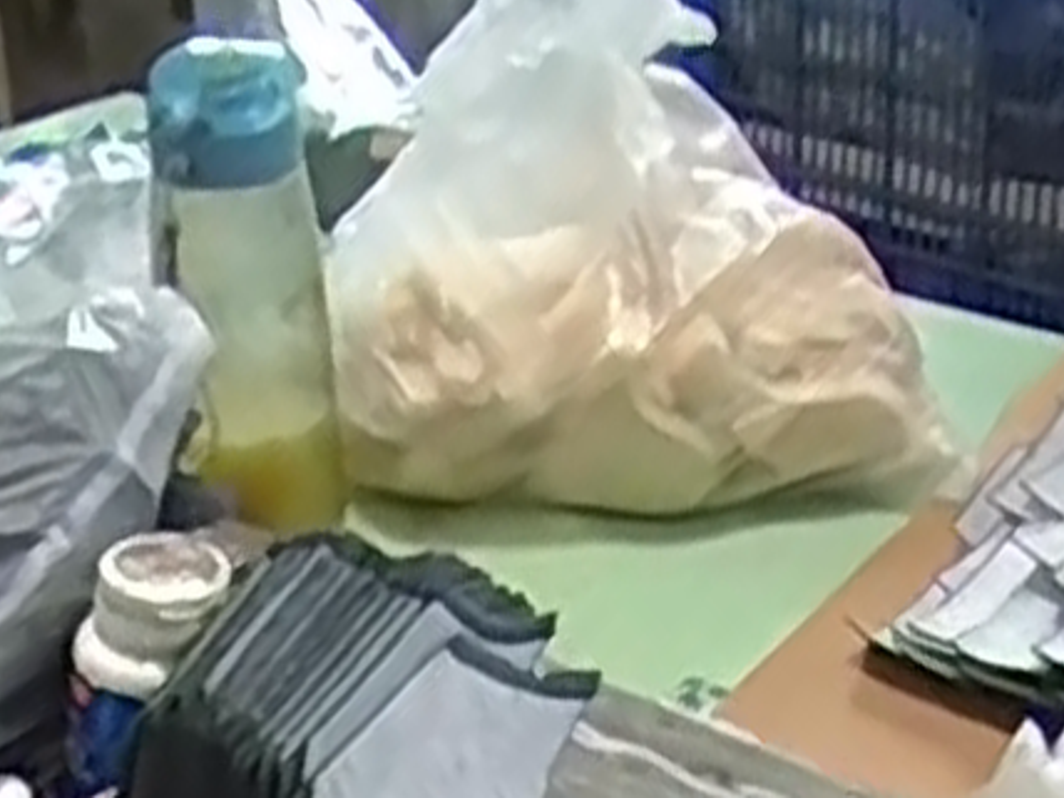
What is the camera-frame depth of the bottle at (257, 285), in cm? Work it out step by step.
Opposite edges: (216, 35), (266, 528)
Actual span across the view ≈ 21.7 cm
Span in the image = sqrt((266 - 216)^2 + (528 - 35)^2) = 496 px
Focal length ≈ 1910 px
Distance = focal length * actual span / span in the image = 1910 * 21.7 / 496 = 83.6 cm
